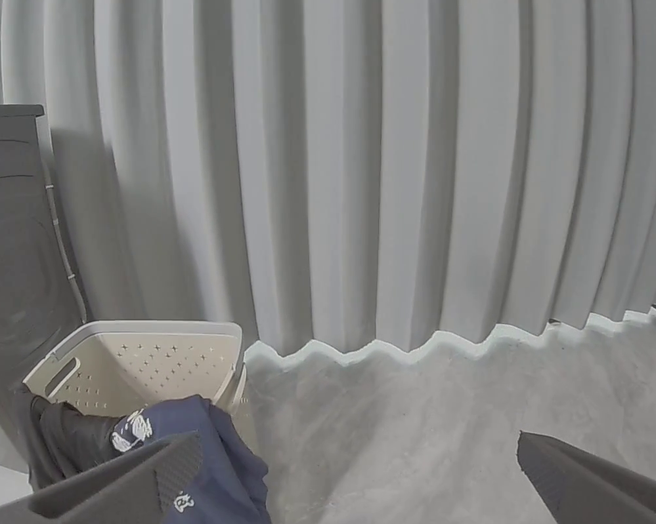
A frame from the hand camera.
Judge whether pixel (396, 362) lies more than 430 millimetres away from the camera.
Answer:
Yes
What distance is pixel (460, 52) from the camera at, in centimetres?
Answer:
80.2 centimetres
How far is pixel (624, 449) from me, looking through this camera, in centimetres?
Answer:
59.1 centimetres
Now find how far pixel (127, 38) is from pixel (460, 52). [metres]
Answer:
0.891 metres
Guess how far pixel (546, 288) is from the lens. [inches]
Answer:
38.8 inches
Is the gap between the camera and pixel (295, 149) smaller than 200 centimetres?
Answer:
Yes
